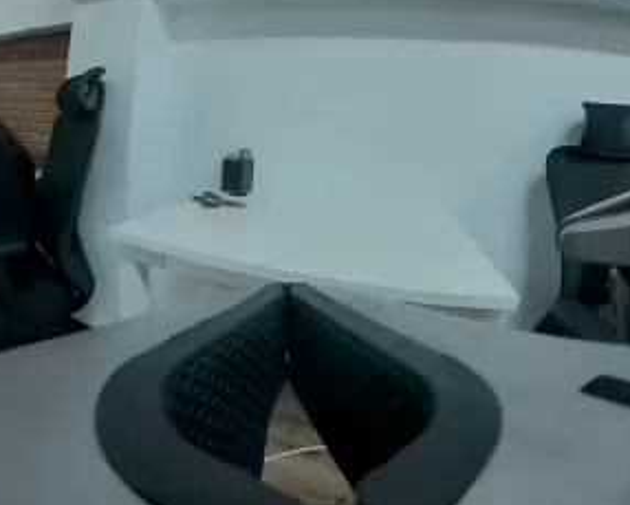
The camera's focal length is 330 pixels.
> Locate any table and estimate the distance from the camera (millimetres).
[338, 245], 774 mm
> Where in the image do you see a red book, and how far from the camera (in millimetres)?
not in view
> From the point at [102, 3], how far is the point at [170, 228]?
~1042 mm
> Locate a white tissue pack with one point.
no white tissue pack in view
> What distance is there between the point at [386, 283] and the point at [454, 93]?
~782 mm
